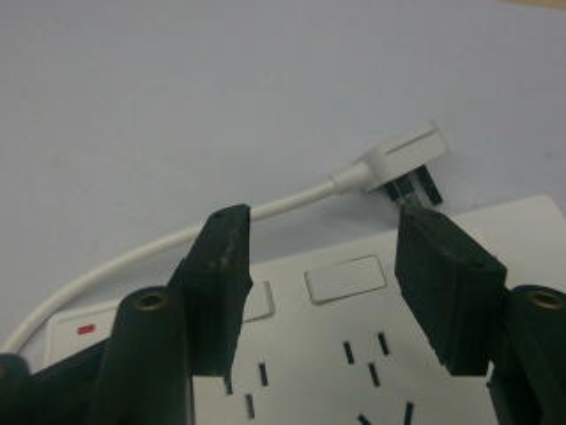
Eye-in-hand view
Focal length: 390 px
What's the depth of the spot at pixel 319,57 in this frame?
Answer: 0.249 meters
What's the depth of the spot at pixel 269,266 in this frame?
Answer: 0.155 meters
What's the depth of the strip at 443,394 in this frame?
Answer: 0.125 meters
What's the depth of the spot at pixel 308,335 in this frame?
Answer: 0.140 meters
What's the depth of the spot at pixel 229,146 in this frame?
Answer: 0.221 meters
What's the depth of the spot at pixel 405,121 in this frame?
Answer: 0.214 meters
